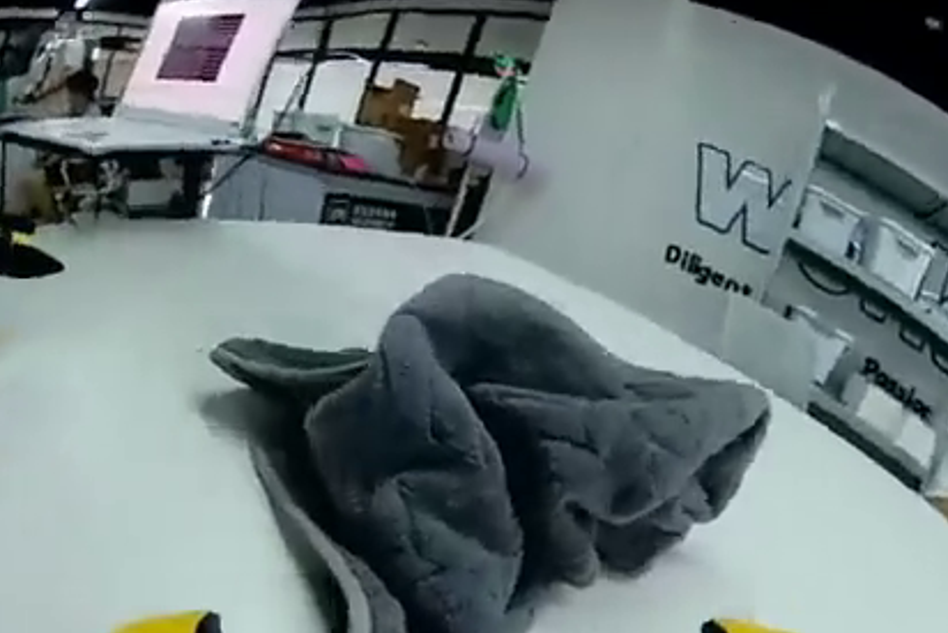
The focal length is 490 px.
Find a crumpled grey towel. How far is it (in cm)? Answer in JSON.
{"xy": [495, 468], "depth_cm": 18.3}
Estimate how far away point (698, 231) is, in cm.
243.9
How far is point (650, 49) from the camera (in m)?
2.23
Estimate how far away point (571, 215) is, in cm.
275.8
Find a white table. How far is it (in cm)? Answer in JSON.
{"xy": [70, 491], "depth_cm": 16.3}
